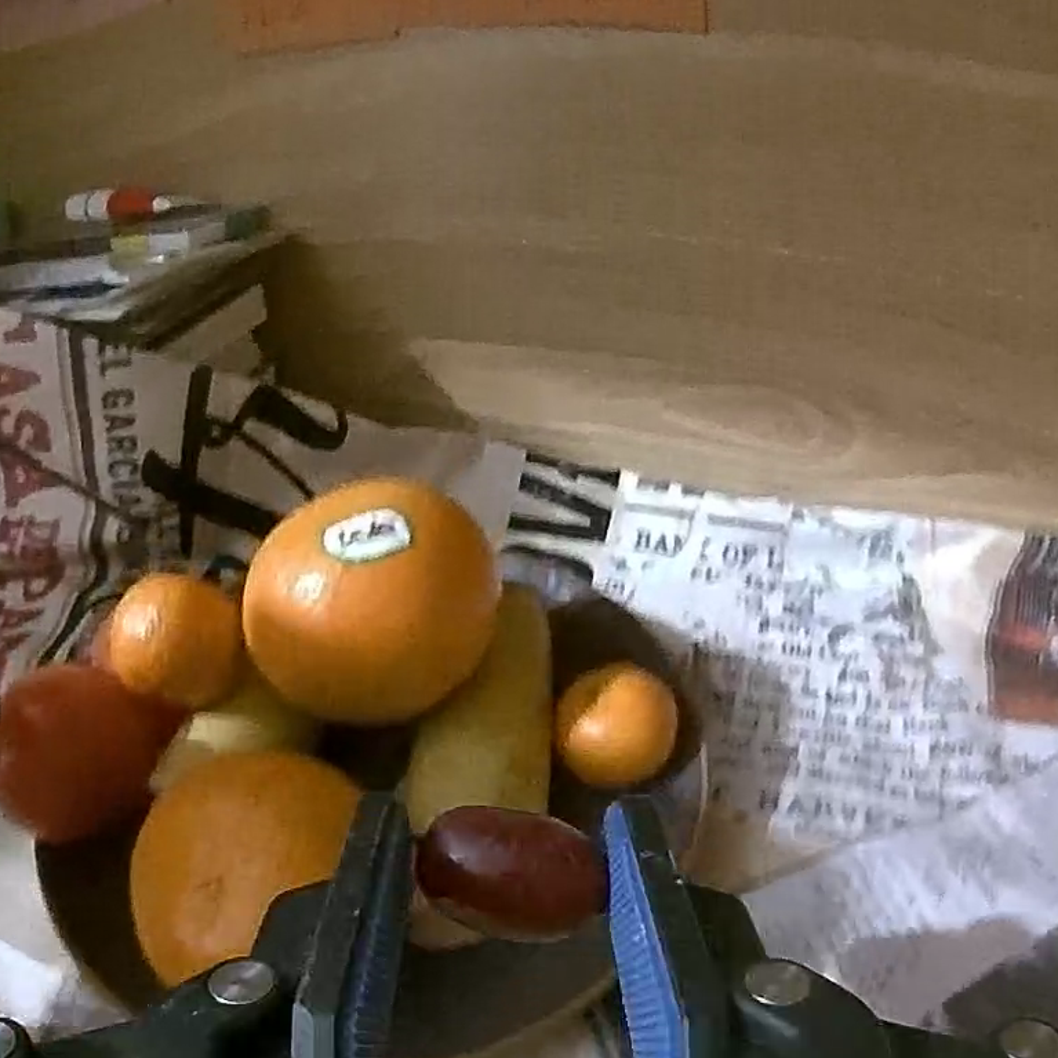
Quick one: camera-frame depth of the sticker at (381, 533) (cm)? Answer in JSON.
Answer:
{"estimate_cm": 19}
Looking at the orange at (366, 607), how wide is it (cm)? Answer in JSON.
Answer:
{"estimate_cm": 6}
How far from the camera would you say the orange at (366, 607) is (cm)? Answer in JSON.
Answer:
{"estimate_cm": 19}
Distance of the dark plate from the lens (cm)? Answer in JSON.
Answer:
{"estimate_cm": 18}
